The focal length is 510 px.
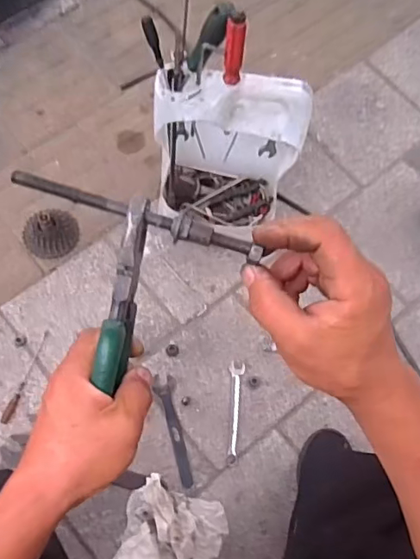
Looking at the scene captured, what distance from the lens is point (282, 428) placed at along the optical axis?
0.914 metres

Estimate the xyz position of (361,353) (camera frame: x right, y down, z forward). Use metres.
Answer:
(0.101, 0.051, 0.341)

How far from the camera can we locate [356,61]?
4.173ft

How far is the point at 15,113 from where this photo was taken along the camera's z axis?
1.127 metres

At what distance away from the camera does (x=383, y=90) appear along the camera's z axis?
1.238 metres

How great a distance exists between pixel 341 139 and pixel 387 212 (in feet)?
0.650

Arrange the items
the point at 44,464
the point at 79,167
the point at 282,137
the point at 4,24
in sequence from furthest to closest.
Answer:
the point at 4,24 > the point at 79,167 > the point at 282,137 > the point at 44,464

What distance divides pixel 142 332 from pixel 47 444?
62.4 cm

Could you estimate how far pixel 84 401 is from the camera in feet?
1.159

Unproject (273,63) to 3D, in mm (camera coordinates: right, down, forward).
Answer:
(141, -476, 1234)

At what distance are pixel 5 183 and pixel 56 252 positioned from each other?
0.611 feet

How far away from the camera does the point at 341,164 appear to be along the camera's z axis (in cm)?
116.2

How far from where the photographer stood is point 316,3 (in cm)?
131.6

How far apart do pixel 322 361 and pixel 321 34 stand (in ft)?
3.737

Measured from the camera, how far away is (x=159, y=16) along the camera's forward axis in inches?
49.08

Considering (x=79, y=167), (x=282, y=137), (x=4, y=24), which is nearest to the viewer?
(x=282, y=137)

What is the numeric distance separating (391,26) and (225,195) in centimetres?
63.9

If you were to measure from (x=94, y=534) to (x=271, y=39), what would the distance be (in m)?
1.123

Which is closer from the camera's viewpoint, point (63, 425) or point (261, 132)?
point (63, 425)

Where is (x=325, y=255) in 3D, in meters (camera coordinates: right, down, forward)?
(0.074, -0.013, 0.336)

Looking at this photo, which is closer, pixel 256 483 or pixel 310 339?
pixel 310 339

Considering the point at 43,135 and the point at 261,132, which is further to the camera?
the point at 43,135

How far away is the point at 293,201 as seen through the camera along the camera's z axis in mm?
1090
